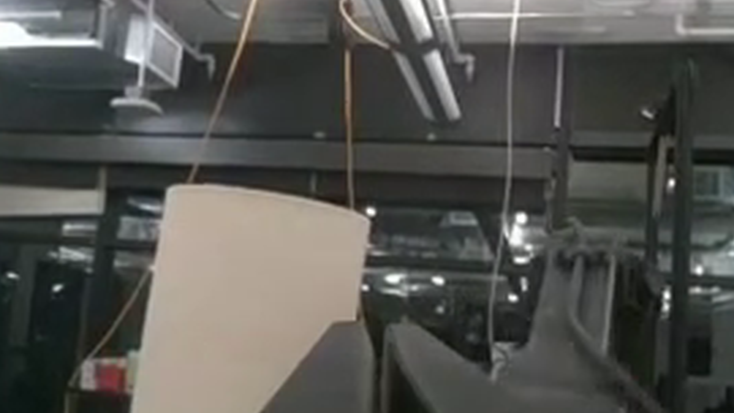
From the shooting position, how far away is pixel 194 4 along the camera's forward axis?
464.5cm

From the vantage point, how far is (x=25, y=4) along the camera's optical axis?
436.3 cm

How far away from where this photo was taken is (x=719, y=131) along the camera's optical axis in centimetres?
452.0

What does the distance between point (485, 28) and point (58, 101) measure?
2.48 meters

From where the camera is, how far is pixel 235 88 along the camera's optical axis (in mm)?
4989

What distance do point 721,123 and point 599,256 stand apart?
4.33m

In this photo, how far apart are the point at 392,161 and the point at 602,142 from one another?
1092mm

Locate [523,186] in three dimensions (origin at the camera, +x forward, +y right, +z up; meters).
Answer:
(4.696, 0.815, 0.107)

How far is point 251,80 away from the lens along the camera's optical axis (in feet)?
16.38

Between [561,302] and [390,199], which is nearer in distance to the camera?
[561,302]

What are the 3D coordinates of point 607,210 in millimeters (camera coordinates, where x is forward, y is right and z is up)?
(4723, 1261, -22)

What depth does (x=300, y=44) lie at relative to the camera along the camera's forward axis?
5.00 m

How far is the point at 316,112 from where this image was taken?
4.91 m

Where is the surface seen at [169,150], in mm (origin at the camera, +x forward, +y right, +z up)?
(4955, -1125, 316)

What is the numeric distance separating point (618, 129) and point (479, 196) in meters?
0.79

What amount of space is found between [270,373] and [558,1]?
3979 millimetres

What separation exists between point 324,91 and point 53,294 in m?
1.91

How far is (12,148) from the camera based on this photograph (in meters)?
5.04

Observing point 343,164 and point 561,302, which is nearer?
point 561,302

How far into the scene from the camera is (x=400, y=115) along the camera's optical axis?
4.85 m
